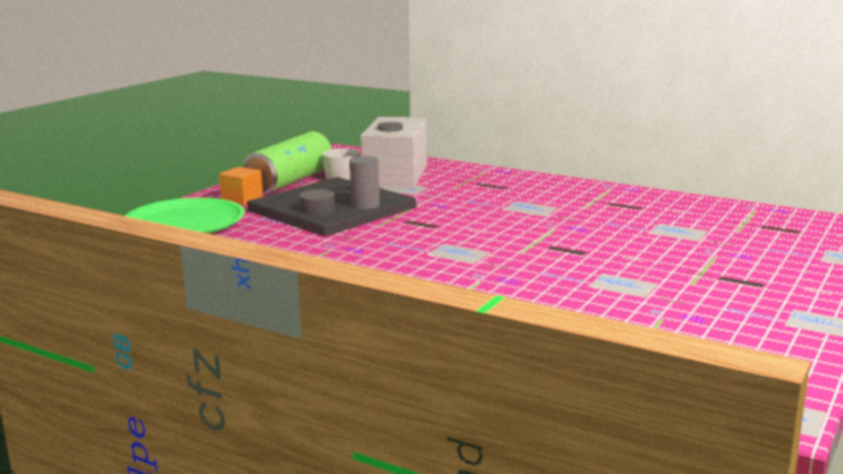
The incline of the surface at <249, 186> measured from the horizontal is 90°.
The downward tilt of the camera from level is 19°.
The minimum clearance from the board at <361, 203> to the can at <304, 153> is 2 centimetres.
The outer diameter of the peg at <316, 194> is 4 centimetres.
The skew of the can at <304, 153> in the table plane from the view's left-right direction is 63°.
